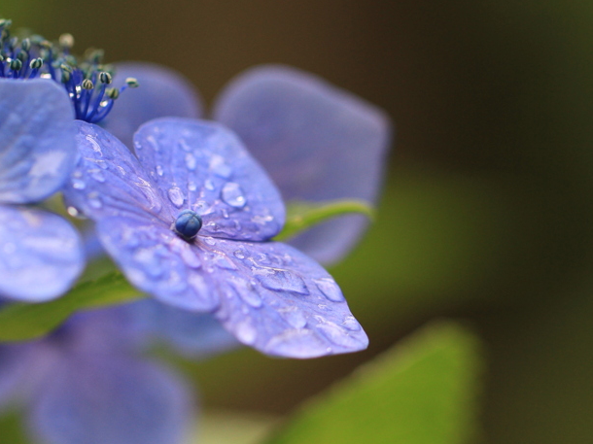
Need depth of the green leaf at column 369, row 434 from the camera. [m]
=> About 0.183 metres from the camera.
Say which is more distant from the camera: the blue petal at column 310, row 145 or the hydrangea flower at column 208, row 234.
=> The blue petal is further.
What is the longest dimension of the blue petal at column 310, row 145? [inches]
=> Roughly 0.9 inches at its longest.
